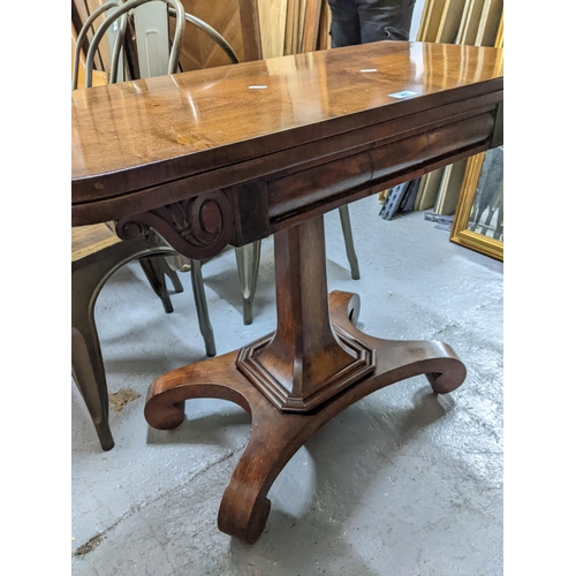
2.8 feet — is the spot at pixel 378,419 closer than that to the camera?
no
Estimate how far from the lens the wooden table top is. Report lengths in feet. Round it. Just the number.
4
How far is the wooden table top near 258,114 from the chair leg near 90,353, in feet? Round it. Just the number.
2
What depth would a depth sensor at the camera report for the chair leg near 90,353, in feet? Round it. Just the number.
5
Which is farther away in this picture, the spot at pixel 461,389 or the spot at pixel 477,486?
spot at pixel 461,389
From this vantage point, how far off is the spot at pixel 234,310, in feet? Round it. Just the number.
7
